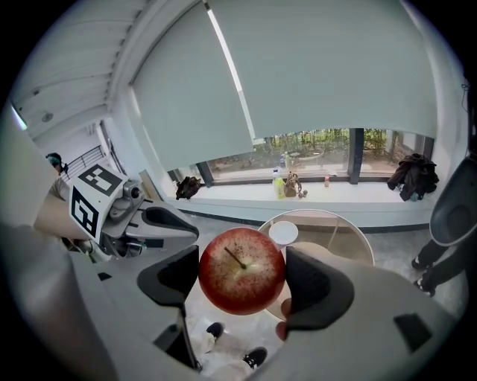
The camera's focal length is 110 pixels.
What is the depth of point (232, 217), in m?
1.379
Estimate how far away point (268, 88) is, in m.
0.642
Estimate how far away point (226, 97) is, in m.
0.789
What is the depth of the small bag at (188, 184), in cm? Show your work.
Actual span ≈ 32.9 cm
Endpoints: (188, 176), (188, 199)
Span in pixels = 199 - 176 = 23 px
Depth = focal length · actual span / span in pixels = 110 · 32.9 / 23 = 157.3 cm
